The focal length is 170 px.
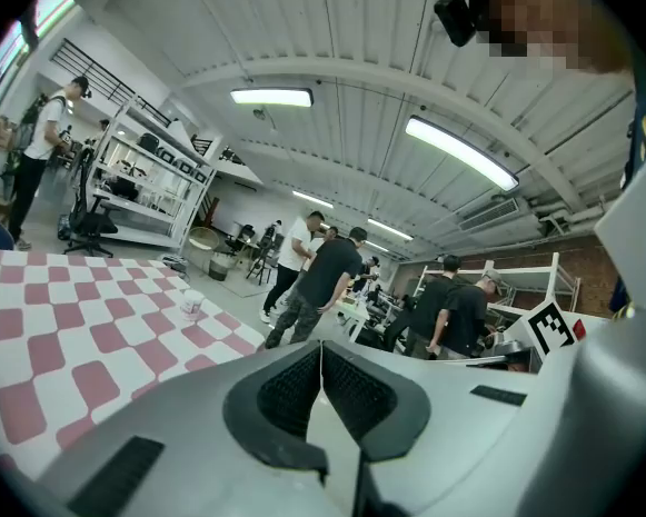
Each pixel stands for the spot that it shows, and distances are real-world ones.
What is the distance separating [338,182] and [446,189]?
2315 millimetres

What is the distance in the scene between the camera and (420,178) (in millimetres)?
2327

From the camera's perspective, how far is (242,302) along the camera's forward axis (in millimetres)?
2429

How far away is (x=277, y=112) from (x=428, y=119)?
218.3cm

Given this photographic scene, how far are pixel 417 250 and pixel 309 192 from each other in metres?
3.808

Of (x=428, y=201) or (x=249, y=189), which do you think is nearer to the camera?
(x=428, y=201)

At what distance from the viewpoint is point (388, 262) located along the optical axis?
5062 millimetres

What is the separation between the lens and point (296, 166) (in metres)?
3.747

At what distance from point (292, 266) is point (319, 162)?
2.189 meters

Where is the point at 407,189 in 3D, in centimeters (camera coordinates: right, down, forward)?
(155.0, -127.0, 278.7)

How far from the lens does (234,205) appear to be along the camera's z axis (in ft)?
17.433

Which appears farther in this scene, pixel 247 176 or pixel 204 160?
pixel 247 176

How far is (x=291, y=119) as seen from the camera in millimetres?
2225

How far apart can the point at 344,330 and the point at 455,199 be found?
10.238 ft

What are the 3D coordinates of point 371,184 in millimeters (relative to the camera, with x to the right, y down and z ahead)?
(915, -1398, 2944)

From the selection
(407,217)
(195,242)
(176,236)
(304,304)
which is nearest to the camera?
(304,304)

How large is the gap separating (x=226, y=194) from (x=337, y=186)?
13.646 ft

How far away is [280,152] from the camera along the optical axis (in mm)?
3249

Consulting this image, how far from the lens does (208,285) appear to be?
2.327 metres

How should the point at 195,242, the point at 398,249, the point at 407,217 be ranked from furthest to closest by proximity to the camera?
the point at 398,249
the point at 407,217
the point at 195,242

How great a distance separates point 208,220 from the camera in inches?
208.82

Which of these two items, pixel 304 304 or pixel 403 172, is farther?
pixel 403 172

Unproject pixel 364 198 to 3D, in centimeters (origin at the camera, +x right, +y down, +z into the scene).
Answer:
(101.2, -148.1, 395.7)
